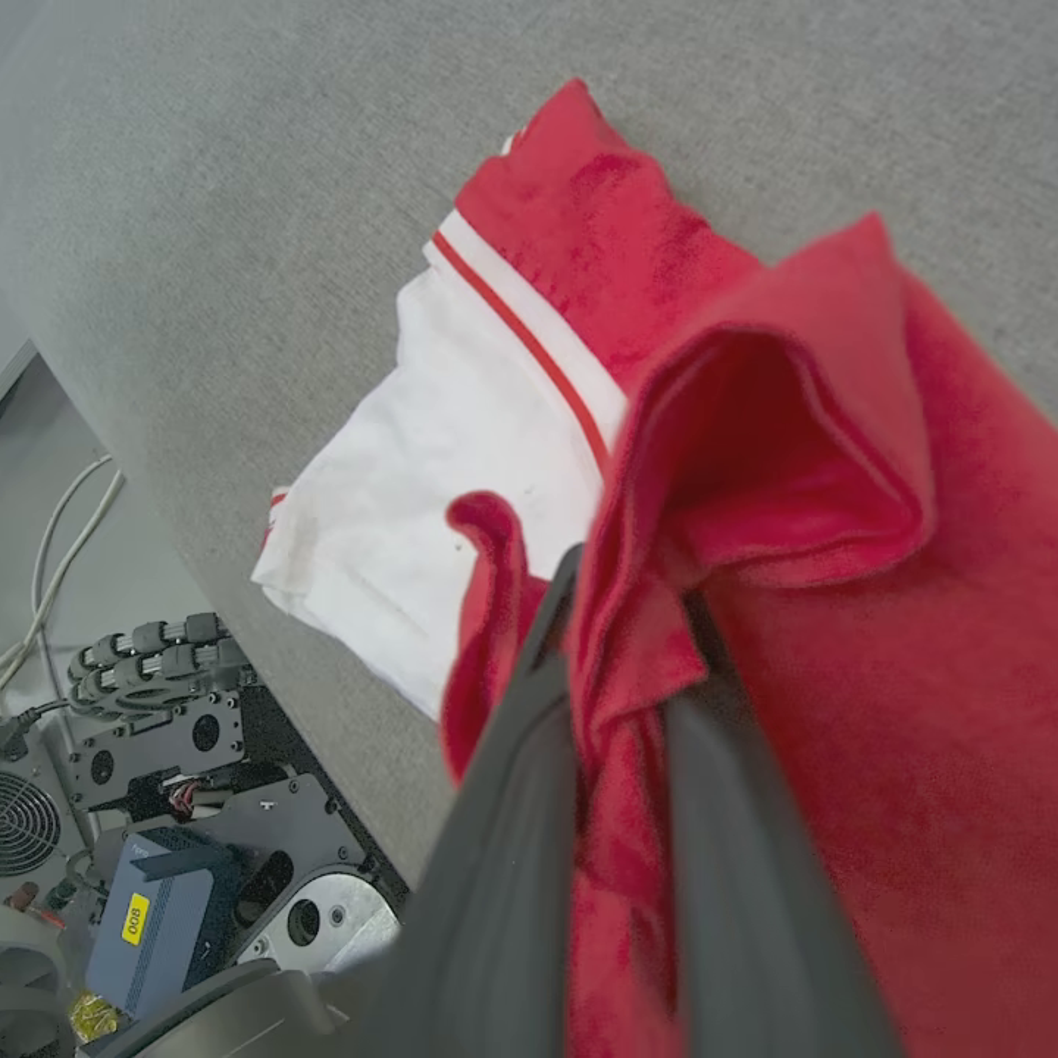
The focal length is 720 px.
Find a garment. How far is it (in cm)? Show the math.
Location: (575, 262)
Edge pixels: (341, 640), (653, 161)
Apparent size = √((653 − 341)² + (640 − 161)²) = 572 px
Real size ≈ 16.2 cm
Distance from the camera = focal length × real size ÷ apparent size = 720 × 16.2 ÷ 572 = 20.4 cm
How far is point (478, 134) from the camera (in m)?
0.239
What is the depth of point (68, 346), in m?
0.319
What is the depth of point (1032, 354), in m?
0.162
